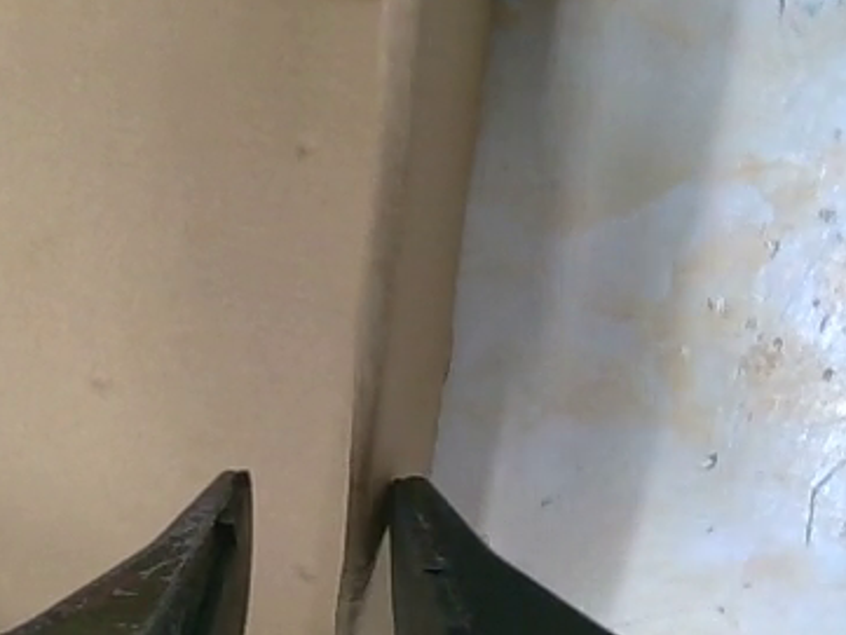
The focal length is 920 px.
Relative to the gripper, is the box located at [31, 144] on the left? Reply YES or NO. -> YES
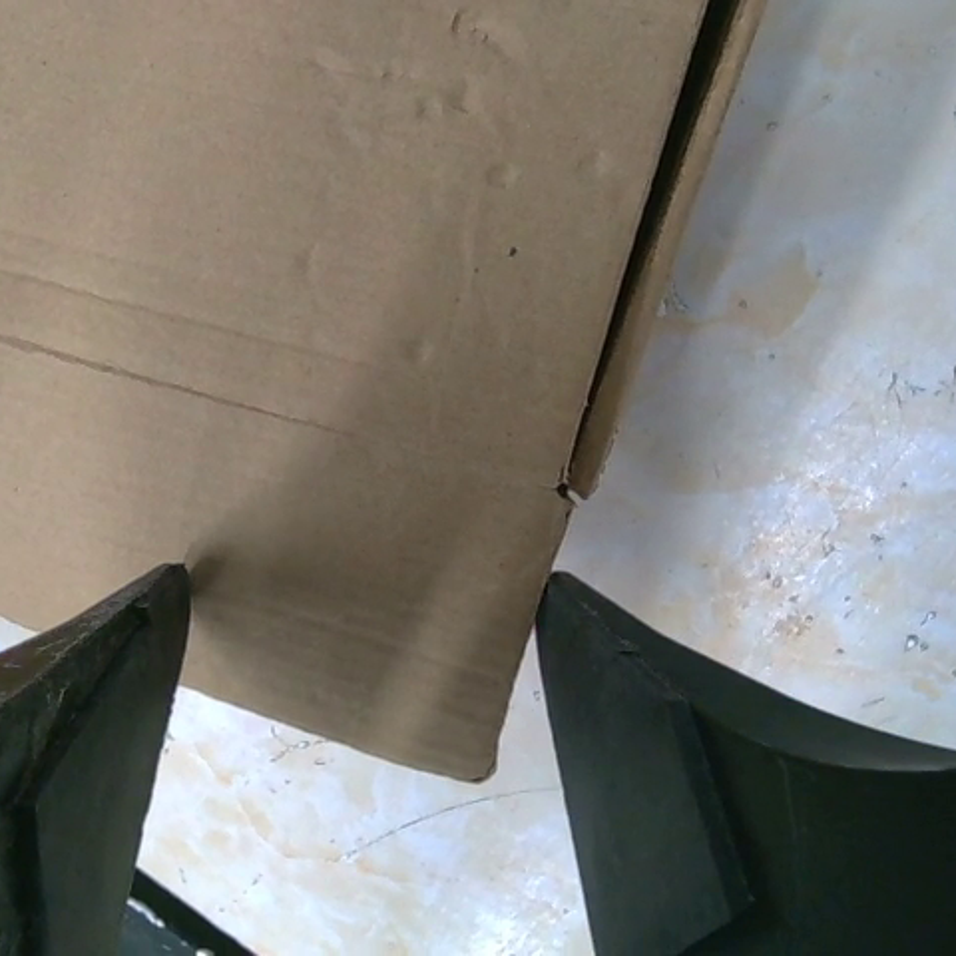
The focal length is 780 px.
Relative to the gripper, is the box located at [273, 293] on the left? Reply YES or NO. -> YES
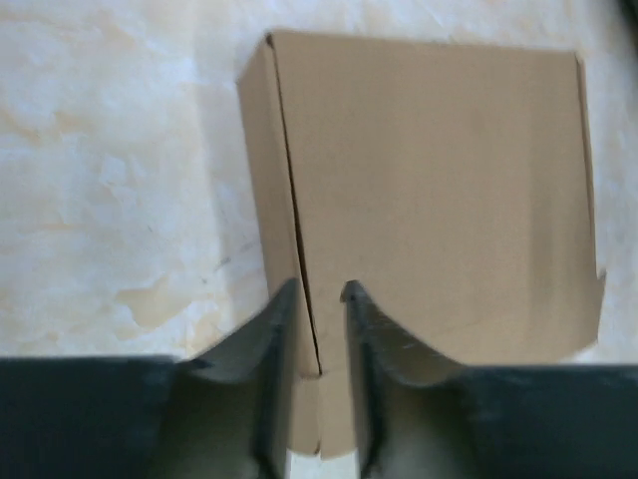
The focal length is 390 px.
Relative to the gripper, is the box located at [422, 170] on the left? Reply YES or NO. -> NO
